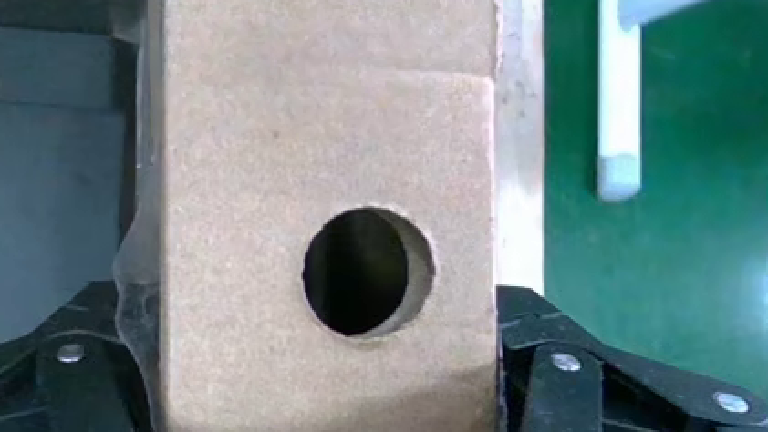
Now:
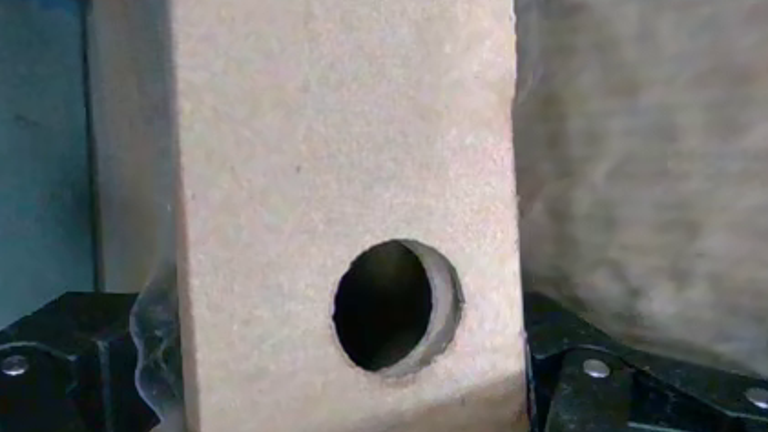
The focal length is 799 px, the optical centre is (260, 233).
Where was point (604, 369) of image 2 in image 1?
on the gripper
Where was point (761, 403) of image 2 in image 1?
on the gripper
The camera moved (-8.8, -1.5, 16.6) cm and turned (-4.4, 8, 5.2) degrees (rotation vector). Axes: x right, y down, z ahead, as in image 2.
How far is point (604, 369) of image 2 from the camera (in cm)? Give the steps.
Match in image 1: it moves with the camera, so can't triangulate
Estimated depth ≈ 11.7 cm
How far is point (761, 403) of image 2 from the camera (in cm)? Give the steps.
Match in image 1: it moves with the camera, so can't triangulate
Estimated depth ≈ 10.8 cm
